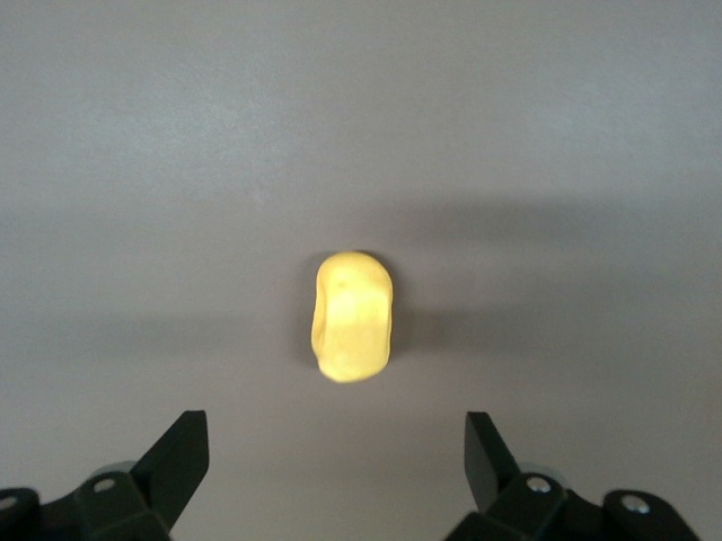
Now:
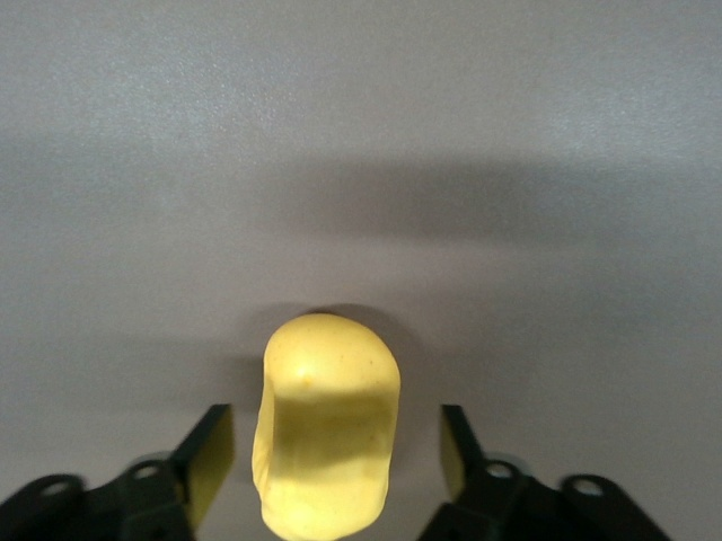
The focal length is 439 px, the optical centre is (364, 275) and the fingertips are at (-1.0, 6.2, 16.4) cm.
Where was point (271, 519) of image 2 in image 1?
[324, 363]
